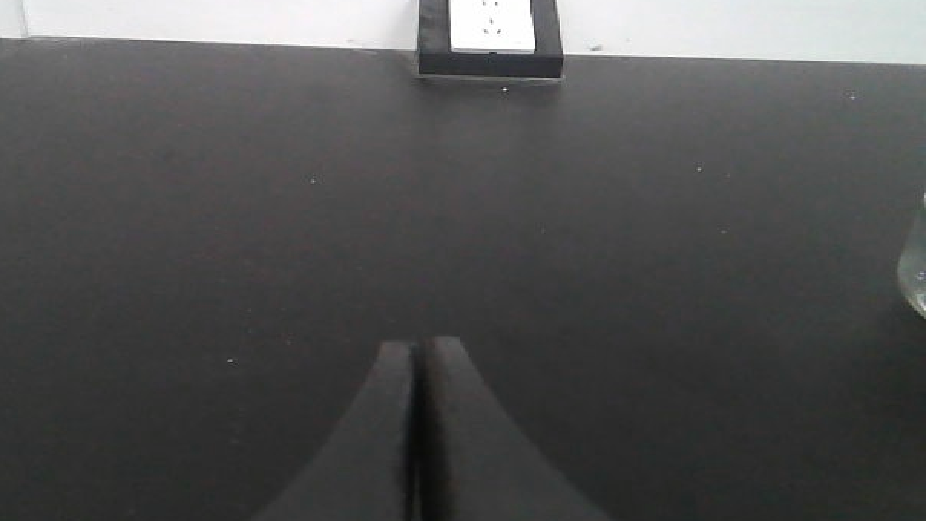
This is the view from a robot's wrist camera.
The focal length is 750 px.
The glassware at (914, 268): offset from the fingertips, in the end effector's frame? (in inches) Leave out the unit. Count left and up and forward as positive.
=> -11.5, -5.0, 11.2
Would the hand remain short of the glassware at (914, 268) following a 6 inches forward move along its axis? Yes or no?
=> yes
